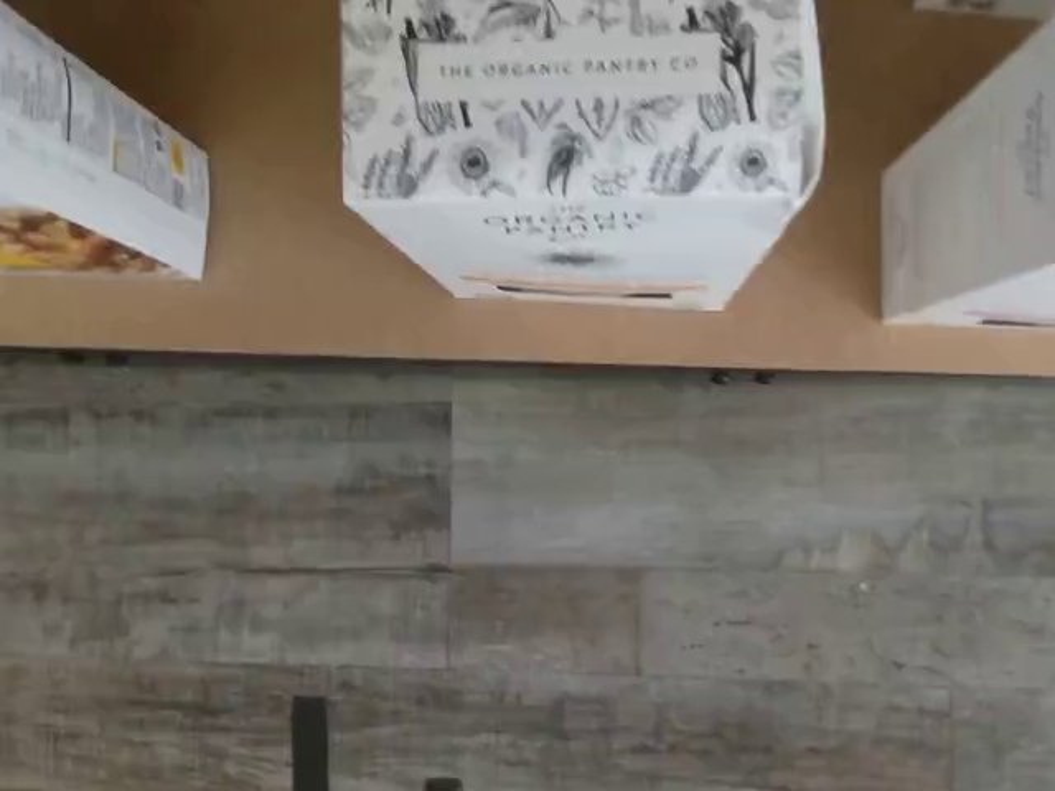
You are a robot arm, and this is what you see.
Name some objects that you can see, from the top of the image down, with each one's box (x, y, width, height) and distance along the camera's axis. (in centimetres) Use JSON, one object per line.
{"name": "white food box", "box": [343, 0, 481, 310], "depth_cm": 25.0}
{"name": "white food box", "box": [0, 2, 209, 276], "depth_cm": 34.5}
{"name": "white food box", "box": [882, 23, 173, 303], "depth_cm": 31.9}

